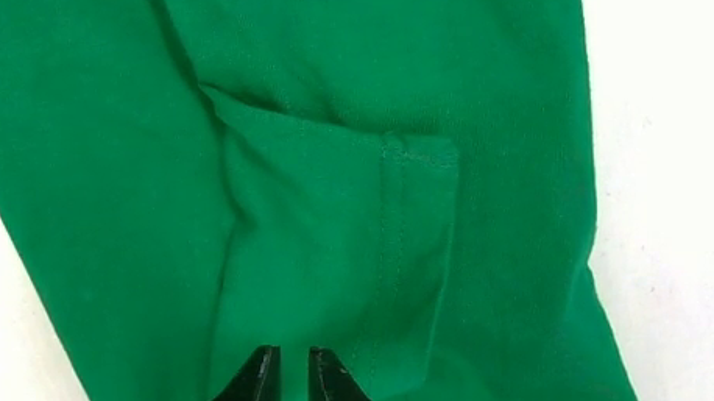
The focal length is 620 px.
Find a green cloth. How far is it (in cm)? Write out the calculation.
Location: (289, 124)
Endpoints: (40, 294), (582, 28)
Size in the image = sqrt((582 - 40)^2 + (294 - 28)^2) = 604 px
True size: about 18.8 cm
Distance = focal length * true size / size in the image = 620 * 18.8 / 604 = 19.3 cm
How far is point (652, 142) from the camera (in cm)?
22.0
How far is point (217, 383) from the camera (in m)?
0.215
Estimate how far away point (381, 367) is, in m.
0.212
